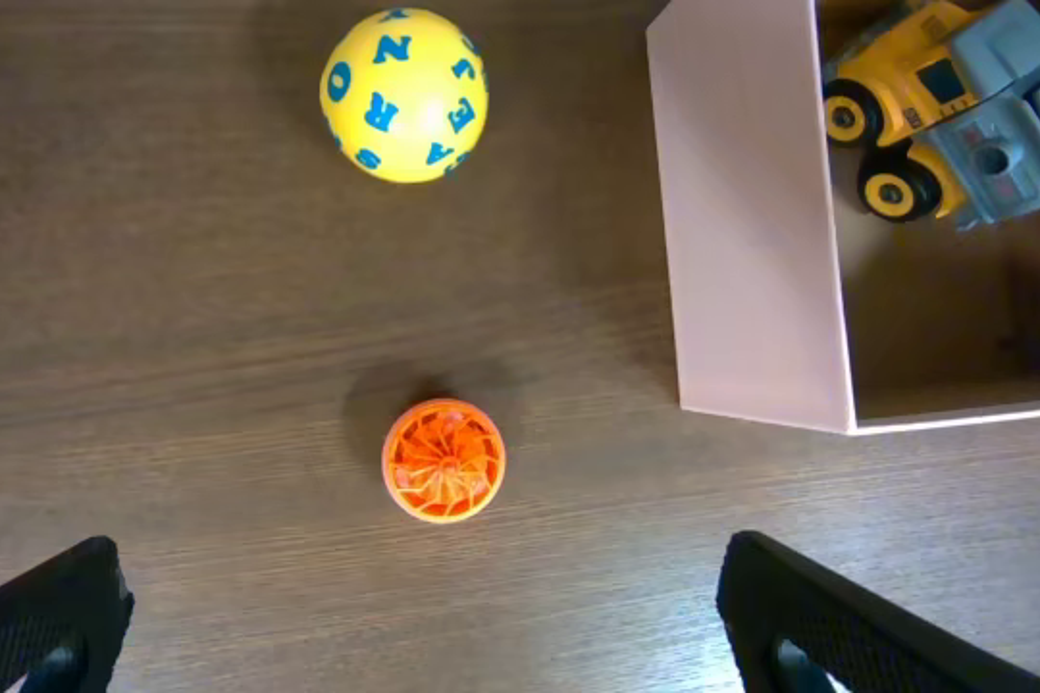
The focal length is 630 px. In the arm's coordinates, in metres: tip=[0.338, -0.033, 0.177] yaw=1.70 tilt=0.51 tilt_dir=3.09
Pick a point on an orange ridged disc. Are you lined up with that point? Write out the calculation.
Orange ridged disc: at (442, 462)
Going straight down, the gripper lands at: (386, 447)
Offset right in the image ~ 0.023 m
Offset up in the image ~ -0.006 m
Image right, in the arm's axes = (cos(yaw), sin(yaw)) = (cos(1.70), sin(1.70)) = (-0.129, 0.992)
Image up, in the arm's axes = (-sin(yaw), cos(yaw)) = (-0.992, -0.129)
Move = offset right * image right + offset up * image up = 0.023 * (-0.129, 0.992) + (-0.006) * (-0.992, -0.129) = (0.003, 0.024) m
Goal = tip + move = (0.338, -0.033) + (0.003, 0.024) = (0.341, -0.009) m
Distance to move = sqrt(0.003**2 + 0.024**2) = 0.024 m
Lined up (within 0.02 m)? 0.024 >= 0.02, so no
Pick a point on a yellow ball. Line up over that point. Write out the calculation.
Yellow ball: at (403, 79)
Going straight down, the gripper lands at: (386, 447)
Offset right in the image ~ 0.003 m
Offset up in the image ~ 0.135 m
Image right, in the arm's axes = (cos(yaw), sin(yaw)) = (cos(1.70), sin(1.70)) = (-0.129, 0.992)
Image up, in the arm's axes = (-sin(yaw), cos(yaw)) = (-0.992, -0.129)
Move = offset right * image right + offset up * image up = 0.003 * (-0.129, 0.992) + 0.135 * (-0.992, -0.129) = (-0.134, -0.014) m
Goal = tip + move = (0.338, -0.033) + (-0.134, -0.014) = (0.204, -0.047) m
Distance to move = sqrt((-0.134)**2 + (-0.014)**2) = 0.135 m
Lined up to begin with (within 0.02 m)? 0.135 >= 0.02, so no
